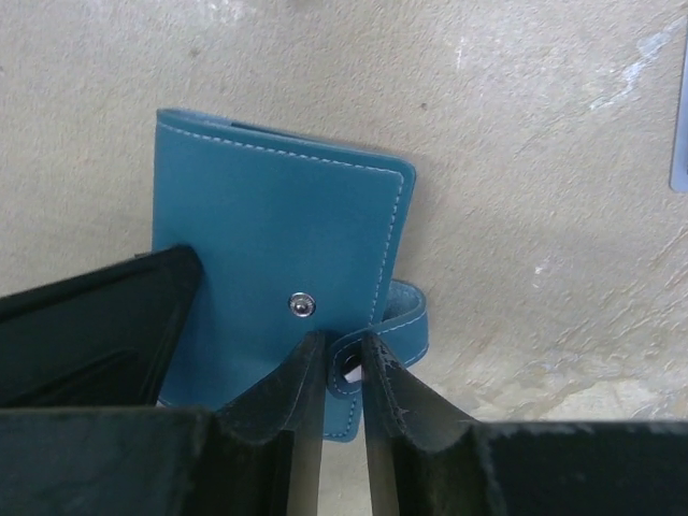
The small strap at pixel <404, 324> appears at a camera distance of 5.9 inches.
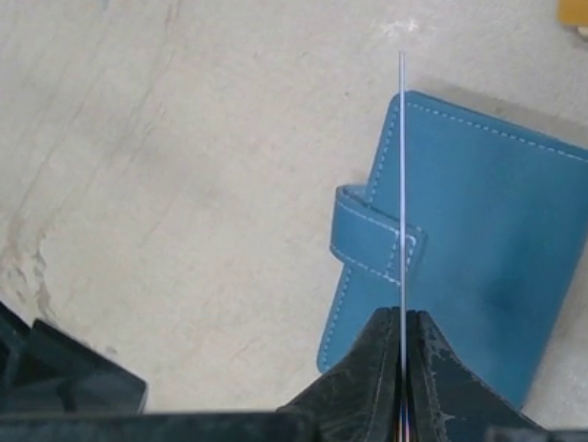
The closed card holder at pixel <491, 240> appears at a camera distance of 7.6 inches.
